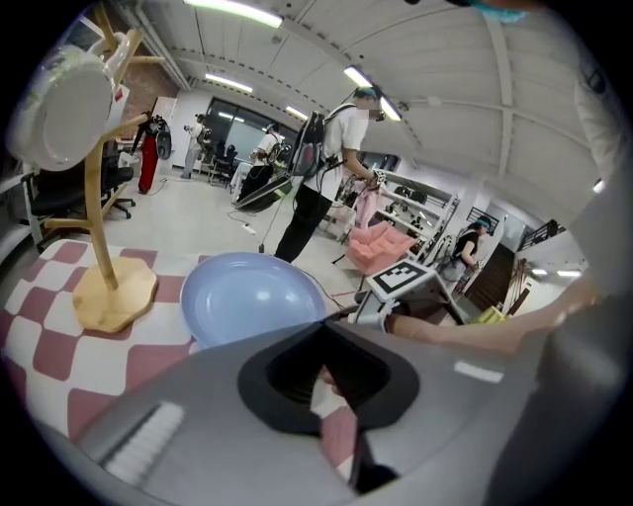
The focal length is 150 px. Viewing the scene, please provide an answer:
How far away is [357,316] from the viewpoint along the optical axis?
143 millimetres

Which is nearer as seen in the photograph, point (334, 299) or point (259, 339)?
point (259, 339)

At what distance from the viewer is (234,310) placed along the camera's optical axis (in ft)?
0.726

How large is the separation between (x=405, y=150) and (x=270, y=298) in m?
4.378

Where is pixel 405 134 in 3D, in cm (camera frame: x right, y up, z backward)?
(176.0, 239.5, -232.9)

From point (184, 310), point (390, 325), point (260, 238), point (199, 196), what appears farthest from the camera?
point (199, 196)

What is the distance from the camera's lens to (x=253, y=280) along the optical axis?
0.296 meters

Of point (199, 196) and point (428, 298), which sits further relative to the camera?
point (199, 196)

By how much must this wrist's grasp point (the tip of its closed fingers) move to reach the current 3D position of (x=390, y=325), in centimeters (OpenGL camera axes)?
(5.7, -1.5, -1.1)

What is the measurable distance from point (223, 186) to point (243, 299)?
4.246 metres

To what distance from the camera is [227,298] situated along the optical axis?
9.14 inches

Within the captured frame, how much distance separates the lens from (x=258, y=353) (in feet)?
0.237

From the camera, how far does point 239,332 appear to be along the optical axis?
0.195 metres

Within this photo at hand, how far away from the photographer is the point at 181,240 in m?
1.170

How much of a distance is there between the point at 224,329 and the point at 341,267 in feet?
6.498

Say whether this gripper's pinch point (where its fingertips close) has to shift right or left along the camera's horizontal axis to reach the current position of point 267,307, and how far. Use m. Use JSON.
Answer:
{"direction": "left", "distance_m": 0.103}

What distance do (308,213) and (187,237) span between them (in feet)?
4.300

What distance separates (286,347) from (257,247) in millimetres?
1718

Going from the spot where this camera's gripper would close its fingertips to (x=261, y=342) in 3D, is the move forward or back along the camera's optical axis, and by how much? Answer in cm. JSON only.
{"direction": "back", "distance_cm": 3.1}

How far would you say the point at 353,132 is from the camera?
2.478ft

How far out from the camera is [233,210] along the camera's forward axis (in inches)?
89.37

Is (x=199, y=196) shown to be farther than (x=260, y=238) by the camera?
Yes

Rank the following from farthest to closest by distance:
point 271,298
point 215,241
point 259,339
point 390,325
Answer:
point 215,241 → point 271,298 → point 390,325 → point 259,339

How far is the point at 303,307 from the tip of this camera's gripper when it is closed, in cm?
19.5

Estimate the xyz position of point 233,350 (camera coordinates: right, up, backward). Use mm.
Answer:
(-51, -60, -73)

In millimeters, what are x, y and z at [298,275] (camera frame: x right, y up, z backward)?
(-48, -55, -340)

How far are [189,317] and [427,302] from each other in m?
0.299
